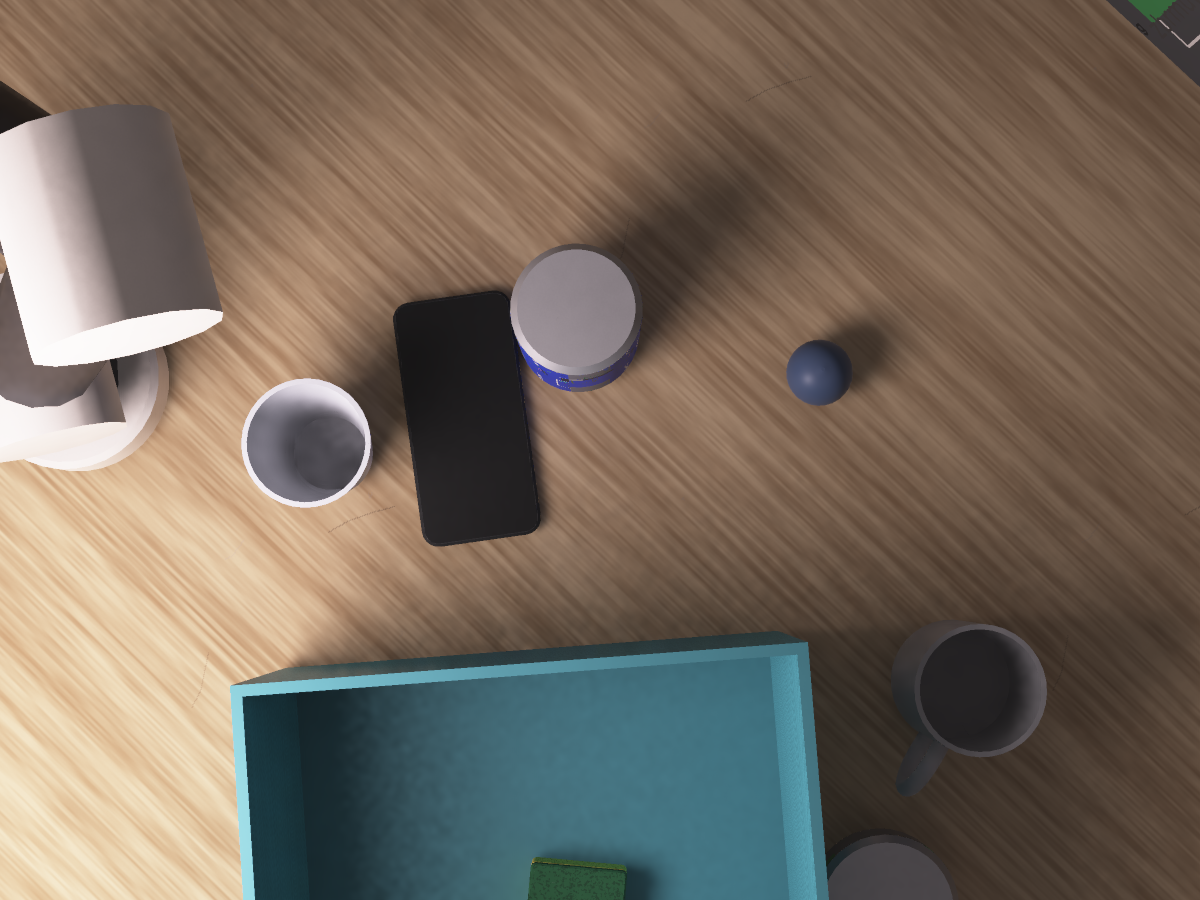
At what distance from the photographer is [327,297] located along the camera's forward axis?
115.2 cm

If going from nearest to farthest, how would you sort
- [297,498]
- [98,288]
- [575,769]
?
1. [98,288]
2. [297,498]
3. [575,769]

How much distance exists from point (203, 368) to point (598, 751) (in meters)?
0.34

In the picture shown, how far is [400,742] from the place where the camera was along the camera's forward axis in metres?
1.13

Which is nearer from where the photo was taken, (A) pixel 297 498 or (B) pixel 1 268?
(A) pixel 297 498

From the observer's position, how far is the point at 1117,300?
1151 millimetres

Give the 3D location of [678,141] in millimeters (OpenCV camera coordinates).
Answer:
(49, -191, 1157)

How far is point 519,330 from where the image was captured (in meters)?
1.04

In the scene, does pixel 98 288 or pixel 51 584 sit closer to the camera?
pixel 98 288

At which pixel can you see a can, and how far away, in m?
(577, 316), 1.040 m

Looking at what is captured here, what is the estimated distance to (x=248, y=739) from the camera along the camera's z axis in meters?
0.98

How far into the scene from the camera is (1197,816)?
3.711ft

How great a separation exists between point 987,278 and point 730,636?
0.896 feet

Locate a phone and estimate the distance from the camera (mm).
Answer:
(466, 419), 1139 mm

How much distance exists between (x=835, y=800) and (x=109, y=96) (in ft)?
2.04

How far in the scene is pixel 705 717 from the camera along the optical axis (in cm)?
113.2

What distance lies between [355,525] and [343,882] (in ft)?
0.70

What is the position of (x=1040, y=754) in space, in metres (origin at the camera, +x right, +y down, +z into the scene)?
(0.267, 0.184, 1.133)

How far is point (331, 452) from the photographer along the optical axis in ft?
3.75
